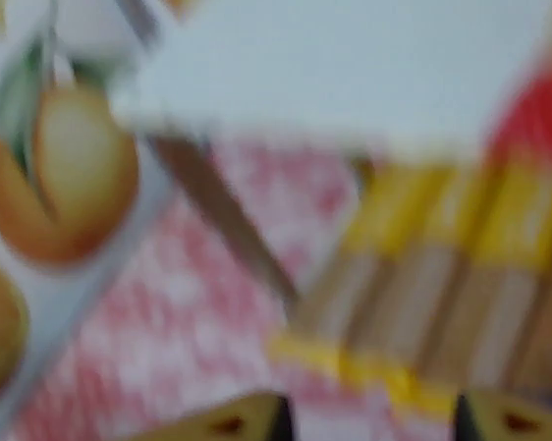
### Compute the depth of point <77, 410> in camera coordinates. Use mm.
773 millimetres.

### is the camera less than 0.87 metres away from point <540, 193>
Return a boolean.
True

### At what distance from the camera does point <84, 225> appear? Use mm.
967 millimetres.

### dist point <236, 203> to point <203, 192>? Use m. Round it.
0.04 metres.

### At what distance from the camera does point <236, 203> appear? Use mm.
544 millimetres.

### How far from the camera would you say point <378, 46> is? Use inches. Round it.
14 inches.

